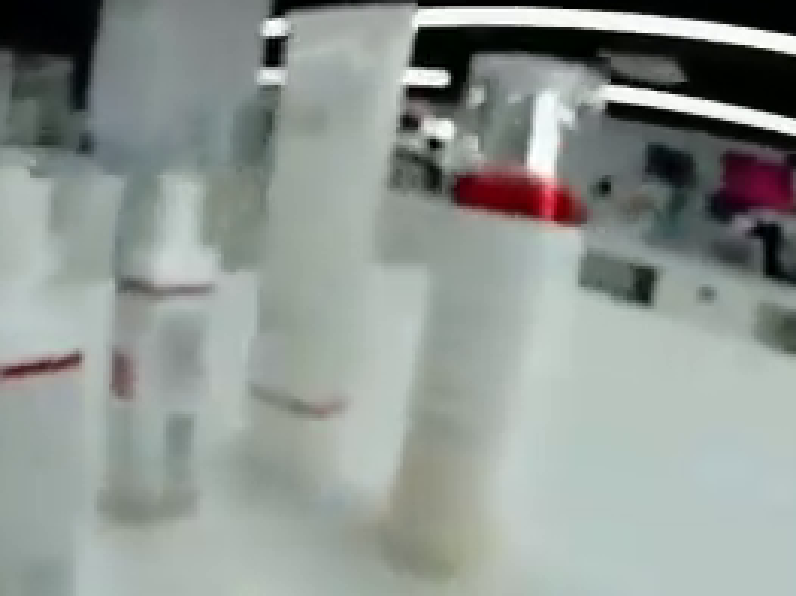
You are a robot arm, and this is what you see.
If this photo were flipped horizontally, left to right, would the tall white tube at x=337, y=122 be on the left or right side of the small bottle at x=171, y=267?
left
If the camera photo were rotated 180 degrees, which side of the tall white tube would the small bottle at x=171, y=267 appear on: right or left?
right
